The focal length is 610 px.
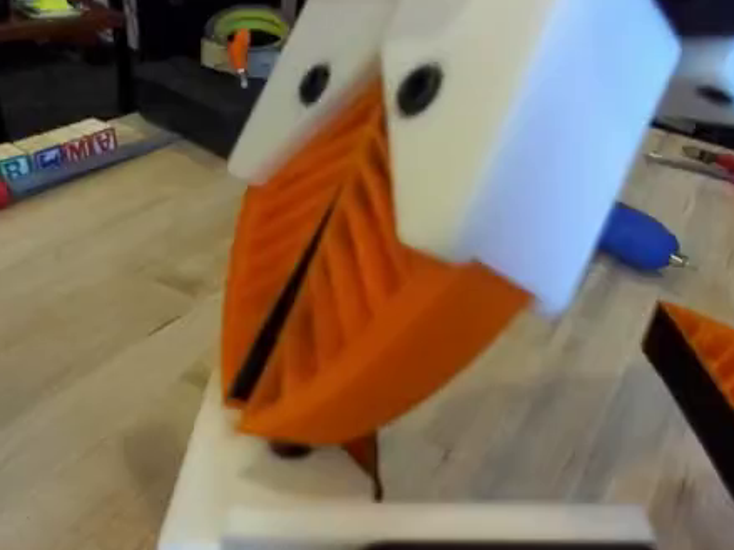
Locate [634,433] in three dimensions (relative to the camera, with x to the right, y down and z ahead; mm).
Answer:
(172, 102, 388)

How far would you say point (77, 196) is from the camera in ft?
1.83

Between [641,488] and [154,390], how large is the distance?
298 mm

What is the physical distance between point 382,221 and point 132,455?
277 mm

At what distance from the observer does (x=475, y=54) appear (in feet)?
0.35

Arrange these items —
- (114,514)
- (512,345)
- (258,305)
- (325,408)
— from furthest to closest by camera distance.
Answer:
(512,345), (114,514), (258,305), (325,408)

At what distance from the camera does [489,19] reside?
0.11 meters

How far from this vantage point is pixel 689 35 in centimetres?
12.1

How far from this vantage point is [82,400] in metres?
0.36

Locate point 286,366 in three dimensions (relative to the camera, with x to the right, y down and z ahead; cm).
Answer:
(-1.6, 1.8, 12.1)

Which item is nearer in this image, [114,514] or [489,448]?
[114,514]

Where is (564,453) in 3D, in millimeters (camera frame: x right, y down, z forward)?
(121, 109, 369)

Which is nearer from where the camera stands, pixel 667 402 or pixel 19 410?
pixel 19 410

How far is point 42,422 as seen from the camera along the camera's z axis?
1.140ft

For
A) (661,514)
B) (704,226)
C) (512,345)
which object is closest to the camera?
(661,514)

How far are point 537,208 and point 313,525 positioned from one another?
2.61 inches

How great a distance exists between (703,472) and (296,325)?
34.5 centimetres

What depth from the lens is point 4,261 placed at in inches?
18.44

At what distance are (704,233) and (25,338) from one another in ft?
2.05

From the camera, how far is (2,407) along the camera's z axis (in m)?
0.35

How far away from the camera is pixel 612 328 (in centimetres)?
47.8

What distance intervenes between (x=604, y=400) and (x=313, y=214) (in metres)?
0.33

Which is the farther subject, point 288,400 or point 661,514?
point 661,514
